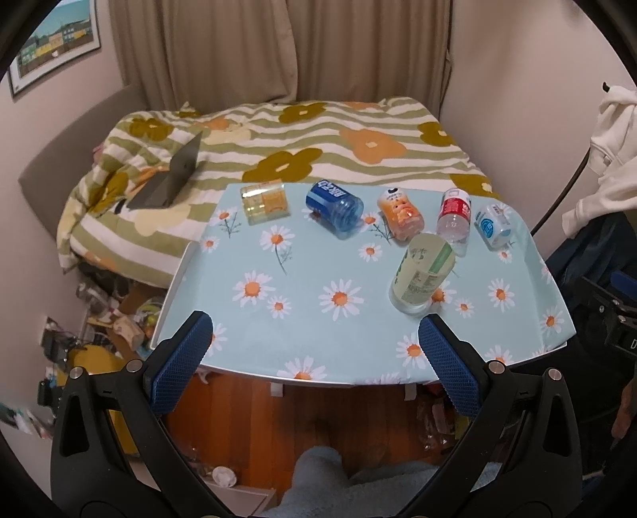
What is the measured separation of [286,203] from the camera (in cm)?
44.2

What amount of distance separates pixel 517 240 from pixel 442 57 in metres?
1.332

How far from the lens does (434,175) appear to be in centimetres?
70.9

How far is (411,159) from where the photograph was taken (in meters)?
0.902

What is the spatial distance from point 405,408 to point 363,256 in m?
0.834

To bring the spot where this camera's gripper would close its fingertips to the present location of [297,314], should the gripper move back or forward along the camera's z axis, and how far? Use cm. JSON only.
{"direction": "forward", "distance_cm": 20.6}

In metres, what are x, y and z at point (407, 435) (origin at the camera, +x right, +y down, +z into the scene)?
(0.377, 0.784, 0.724)

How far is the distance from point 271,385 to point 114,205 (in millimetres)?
1041

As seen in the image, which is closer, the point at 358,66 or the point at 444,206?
the point at 444,206

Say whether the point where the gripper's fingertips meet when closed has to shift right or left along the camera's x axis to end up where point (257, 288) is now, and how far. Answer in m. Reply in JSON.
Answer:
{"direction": "left", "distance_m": 0.089}

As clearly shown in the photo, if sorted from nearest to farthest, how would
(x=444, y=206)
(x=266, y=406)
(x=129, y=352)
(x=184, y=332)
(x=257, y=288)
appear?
(x=184, y=332)
(x=257, y=288)
(x=444, y=206)
(x=129, y=352)
(x=266, y=406)

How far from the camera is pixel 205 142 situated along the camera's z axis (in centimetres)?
100.5

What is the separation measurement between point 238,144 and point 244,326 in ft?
3.054

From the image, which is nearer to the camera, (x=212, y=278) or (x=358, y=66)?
(x=212, y=278)

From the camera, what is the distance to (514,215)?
1.431 feet

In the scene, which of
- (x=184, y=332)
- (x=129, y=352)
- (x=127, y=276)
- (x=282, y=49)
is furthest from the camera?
(x=282, y=49)

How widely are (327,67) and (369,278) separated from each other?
1.454 m

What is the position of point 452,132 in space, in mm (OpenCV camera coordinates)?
(841, -685, 1224)

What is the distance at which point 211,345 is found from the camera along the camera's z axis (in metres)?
0.303

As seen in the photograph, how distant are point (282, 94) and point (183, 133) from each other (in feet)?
2.205

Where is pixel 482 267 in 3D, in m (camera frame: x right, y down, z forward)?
(0.305, 0.042, 0.374)

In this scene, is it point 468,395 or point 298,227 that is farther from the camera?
point 298,227

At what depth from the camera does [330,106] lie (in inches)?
46.56

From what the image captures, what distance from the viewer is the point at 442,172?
0.736 meters

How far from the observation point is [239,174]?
880mm

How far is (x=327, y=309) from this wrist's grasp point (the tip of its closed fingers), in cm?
22.0

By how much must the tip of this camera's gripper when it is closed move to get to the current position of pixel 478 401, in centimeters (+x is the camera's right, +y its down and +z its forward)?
(5.3, 1.6, -7.7)
